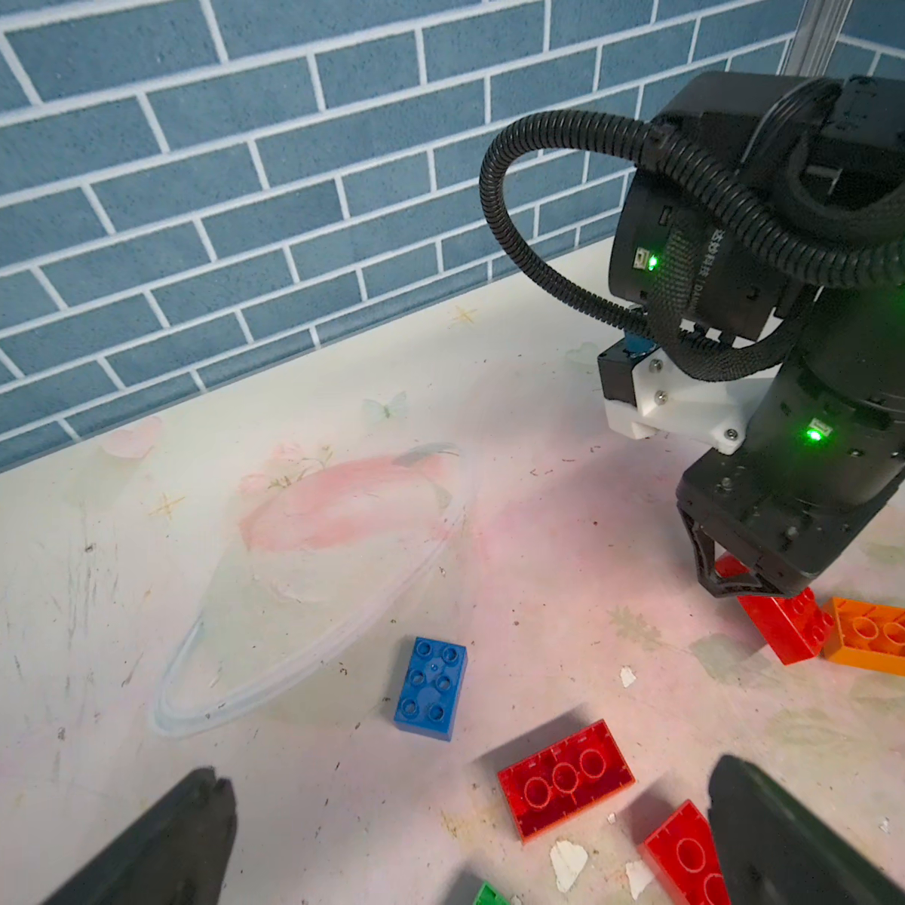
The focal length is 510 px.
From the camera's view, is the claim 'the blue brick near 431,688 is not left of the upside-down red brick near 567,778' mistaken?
yes
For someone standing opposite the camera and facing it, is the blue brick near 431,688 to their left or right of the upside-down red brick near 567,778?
right
